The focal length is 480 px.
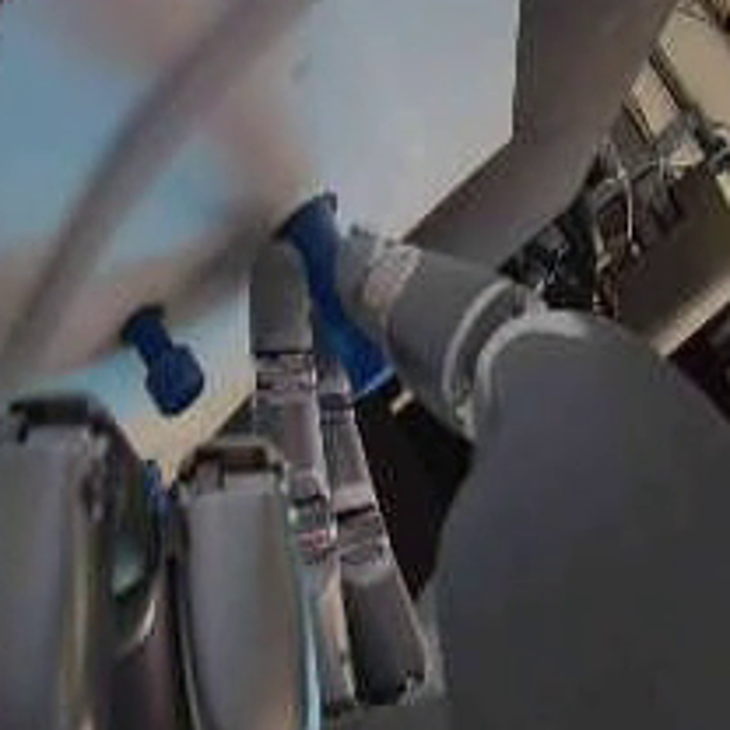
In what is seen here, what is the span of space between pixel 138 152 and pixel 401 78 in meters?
0.07

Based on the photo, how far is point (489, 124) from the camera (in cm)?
18.3

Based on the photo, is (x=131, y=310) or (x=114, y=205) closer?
(x=114, y=205)

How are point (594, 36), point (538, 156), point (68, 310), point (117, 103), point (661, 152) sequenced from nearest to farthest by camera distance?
1. point (117, 103)
2. point (68, 310)
3. point (594, 36)
4. point (538, 156)
5. point (661, 152)

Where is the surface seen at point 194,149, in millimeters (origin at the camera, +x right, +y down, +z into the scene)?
(-33, -33, 85)

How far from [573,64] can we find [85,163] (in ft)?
0.67

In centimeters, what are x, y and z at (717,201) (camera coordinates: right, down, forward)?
(112.7, -46.3, 123.2)

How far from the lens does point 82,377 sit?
0.11 metres

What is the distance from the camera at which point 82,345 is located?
0.329ft

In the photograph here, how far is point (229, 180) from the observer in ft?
0.33

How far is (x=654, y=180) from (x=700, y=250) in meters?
0.24

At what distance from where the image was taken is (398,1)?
9.2cm

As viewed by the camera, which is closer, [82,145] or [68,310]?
[82,145]

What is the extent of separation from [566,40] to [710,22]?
3234 mm

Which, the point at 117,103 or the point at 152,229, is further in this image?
the point at 152,229

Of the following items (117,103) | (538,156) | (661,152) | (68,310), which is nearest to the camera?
(117,103)

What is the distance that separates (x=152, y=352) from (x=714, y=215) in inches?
66.33

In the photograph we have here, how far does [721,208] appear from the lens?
4.030ft

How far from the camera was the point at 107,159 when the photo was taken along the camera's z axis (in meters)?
0.07

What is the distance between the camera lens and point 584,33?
0.544 ft

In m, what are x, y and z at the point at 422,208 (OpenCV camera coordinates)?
(0.025, -0.057, 0.210)

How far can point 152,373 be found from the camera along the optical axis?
106 mm
